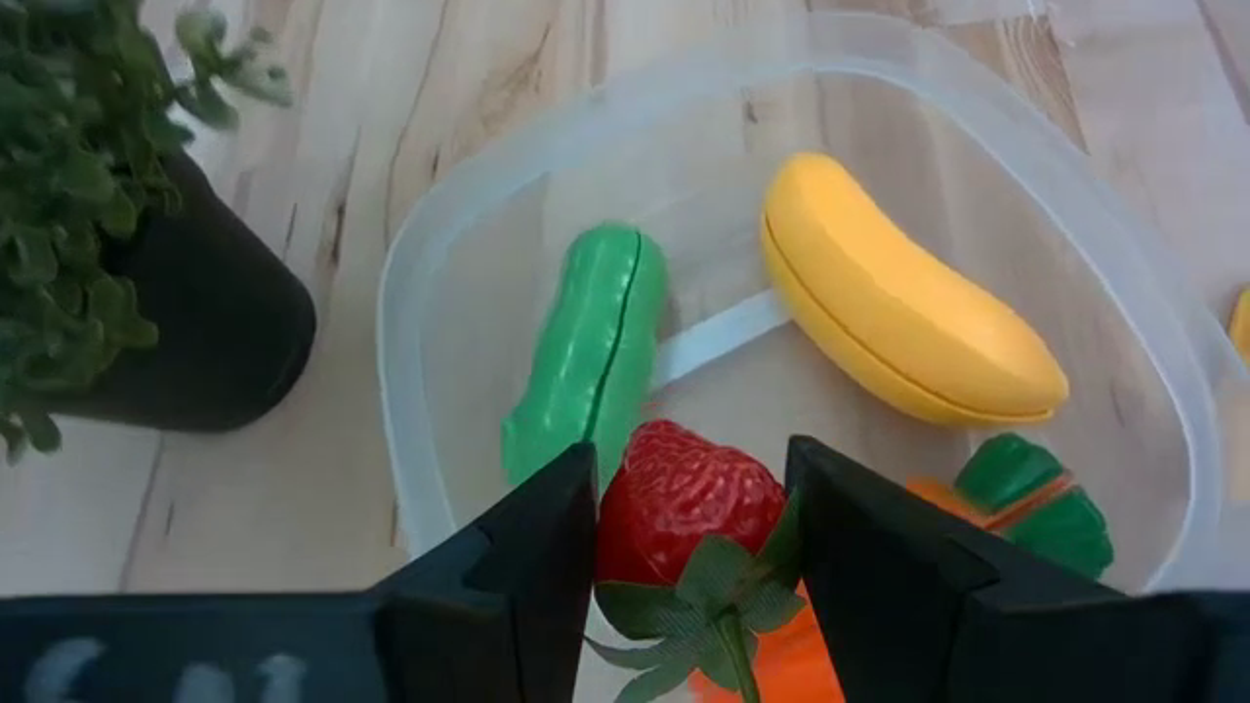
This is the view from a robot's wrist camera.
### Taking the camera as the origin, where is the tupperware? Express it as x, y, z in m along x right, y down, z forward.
(0.009, -0.073, 0.228)

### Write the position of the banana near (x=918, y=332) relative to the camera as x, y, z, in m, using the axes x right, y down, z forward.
(0.068, -0.006, 0.149)

